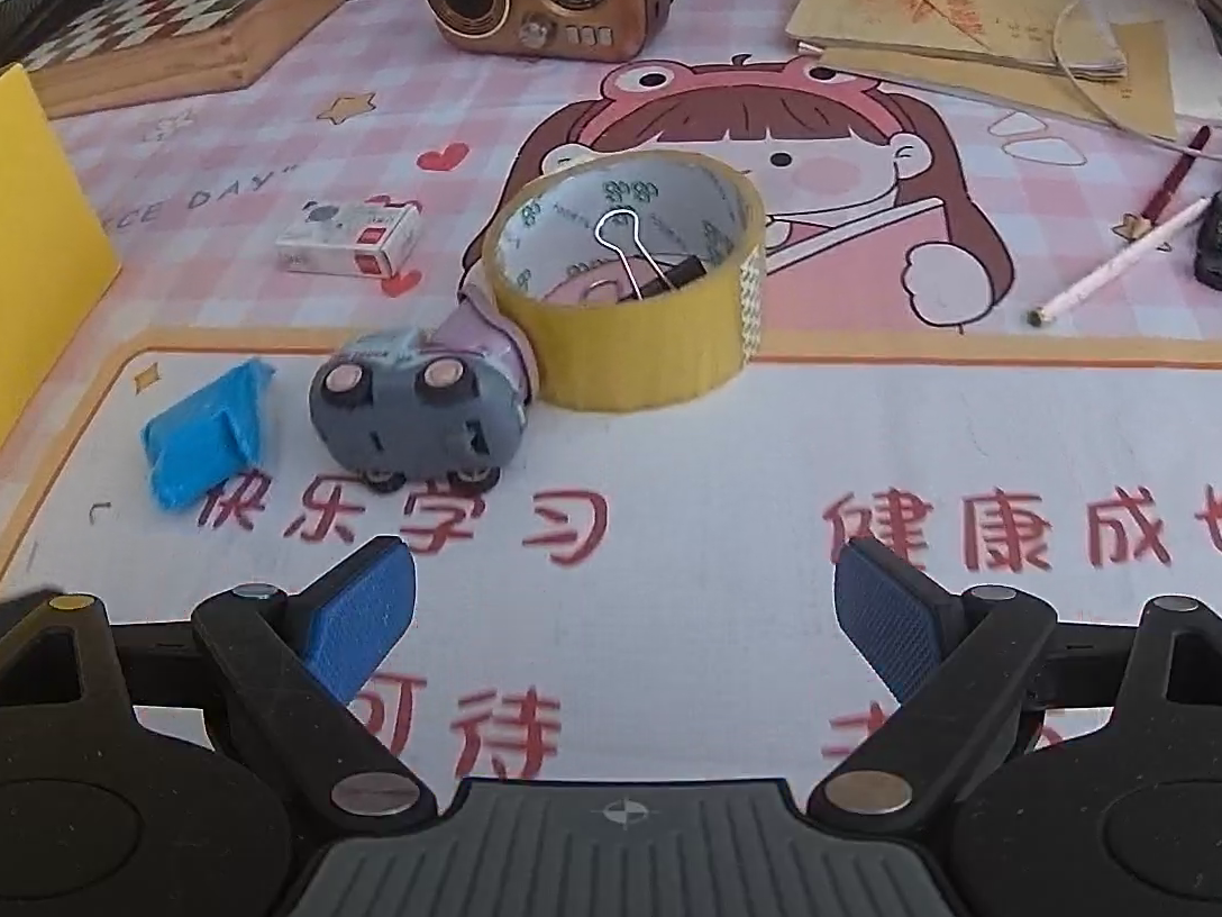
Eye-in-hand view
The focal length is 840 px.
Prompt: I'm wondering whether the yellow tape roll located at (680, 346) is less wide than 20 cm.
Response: yes

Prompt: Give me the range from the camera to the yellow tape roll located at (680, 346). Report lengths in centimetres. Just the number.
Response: 24.2

